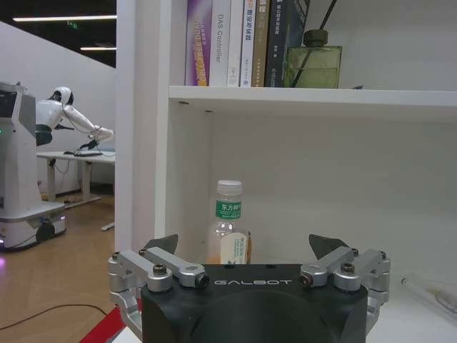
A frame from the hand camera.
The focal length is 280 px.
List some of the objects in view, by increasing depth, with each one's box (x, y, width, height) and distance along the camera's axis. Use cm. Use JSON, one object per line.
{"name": "clear plastic bottle", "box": [206, 180, 42, 84], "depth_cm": 43.1}
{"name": "brown book", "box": [251, 0, 20, 87], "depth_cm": 43.2}
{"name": "black book", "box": [265, 0, 46, 87], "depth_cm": 43.7}
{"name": "white book", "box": [241, 0, 15, 87], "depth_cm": 44.3}
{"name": "white book", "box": [227, 0, 17, 87], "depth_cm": 44.5}
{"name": "white table", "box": [113, 284, 344, 59], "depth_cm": 44.6}
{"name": "white book", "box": [209, 0, 22, 86], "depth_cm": 45.2}
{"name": "purple book", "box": [186, 0, 27, 86], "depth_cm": 45.4}
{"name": "green glass diffuser bottle", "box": [285, 29, 57, 60], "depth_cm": 47.4}
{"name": "white table", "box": [36, 151, 79, 80], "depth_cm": 296.4}

